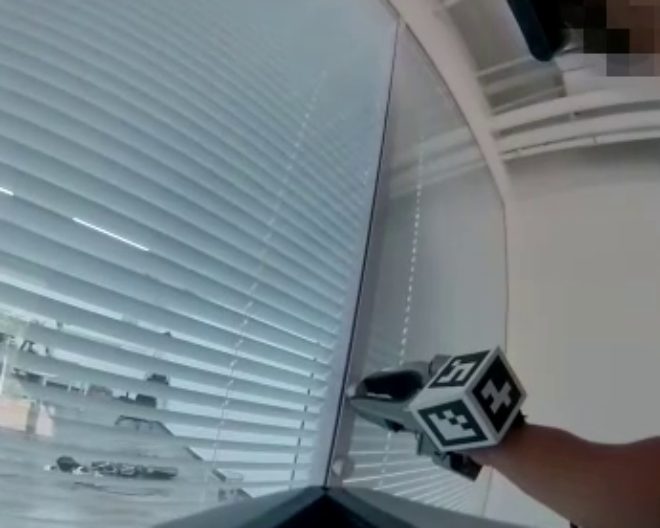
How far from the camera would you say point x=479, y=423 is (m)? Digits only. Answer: 0.200
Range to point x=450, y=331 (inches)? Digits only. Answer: 29.4
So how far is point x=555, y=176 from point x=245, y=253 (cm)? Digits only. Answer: 176.8
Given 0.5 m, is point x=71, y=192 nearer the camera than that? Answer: yes
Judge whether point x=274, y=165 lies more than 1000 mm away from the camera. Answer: no
